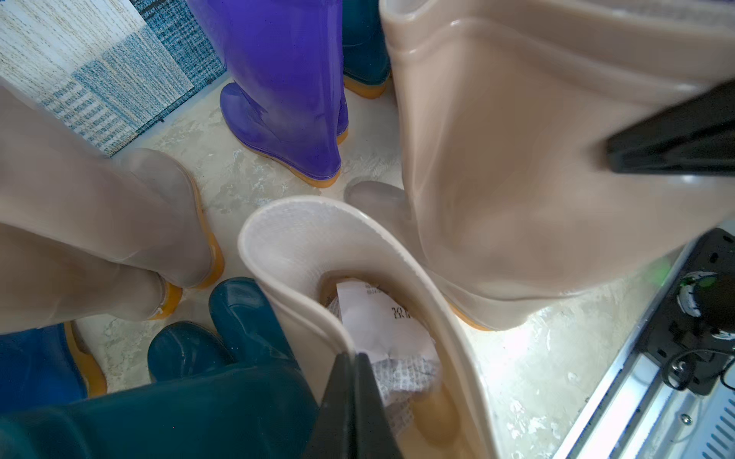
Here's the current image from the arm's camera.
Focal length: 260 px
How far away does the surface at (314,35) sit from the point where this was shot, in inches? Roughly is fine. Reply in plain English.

Seen from the camera, the surface at (314,35) lies at a depth of 7 inches.

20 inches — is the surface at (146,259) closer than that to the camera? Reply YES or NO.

YES

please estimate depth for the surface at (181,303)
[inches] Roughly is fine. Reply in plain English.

The surface at (181,303) sits 14 inches from the camera.

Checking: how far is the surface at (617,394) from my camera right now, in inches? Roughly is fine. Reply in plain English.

The range from the camera to the surface at (617,394) is 12 inches.

